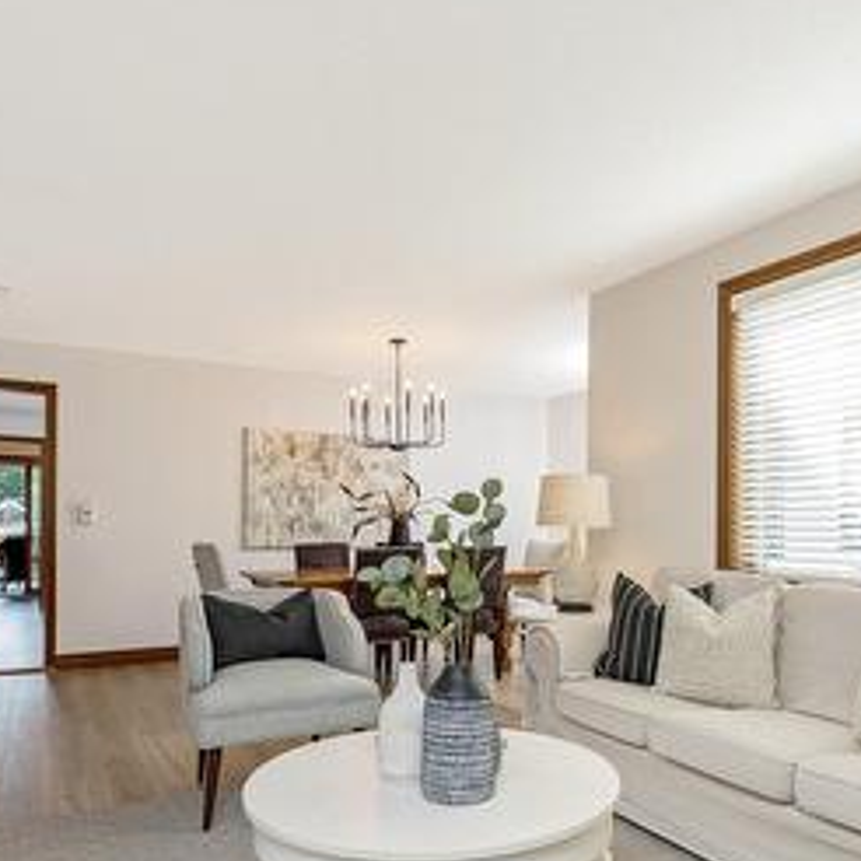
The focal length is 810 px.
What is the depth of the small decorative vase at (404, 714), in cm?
198.6
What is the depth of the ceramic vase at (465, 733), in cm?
182.1
